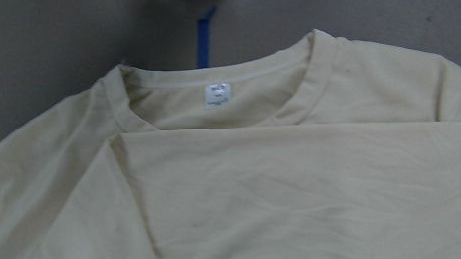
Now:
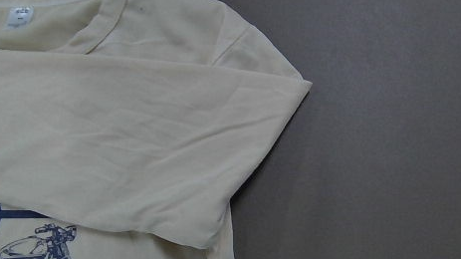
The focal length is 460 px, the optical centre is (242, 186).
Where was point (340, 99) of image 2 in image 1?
out of view
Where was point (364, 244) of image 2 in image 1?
out of view
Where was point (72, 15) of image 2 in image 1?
[273, 85]
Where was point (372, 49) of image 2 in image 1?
out of view
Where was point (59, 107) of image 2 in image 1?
[276, 182]
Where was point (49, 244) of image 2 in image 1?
out of view
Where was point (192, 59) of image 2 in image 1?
[414, 117]
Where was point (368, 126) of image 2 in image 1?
out of view
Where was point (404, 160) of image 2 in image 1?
out of view
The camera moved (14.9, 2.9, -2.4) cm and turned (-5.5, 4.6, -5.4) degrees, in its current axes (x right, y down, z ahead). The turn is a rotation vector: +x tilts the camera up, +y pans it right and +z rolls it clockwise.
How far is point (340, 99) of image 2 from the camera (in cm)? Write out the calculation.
Same point in image 1: out of view, so can't triangulate
Depth by eye ~ 36.4 cm
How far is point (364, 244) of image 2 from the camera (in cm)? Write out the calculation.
Same point in image 1: out of view, so can't triangulate
Depth by eye ~ 34.2 cm
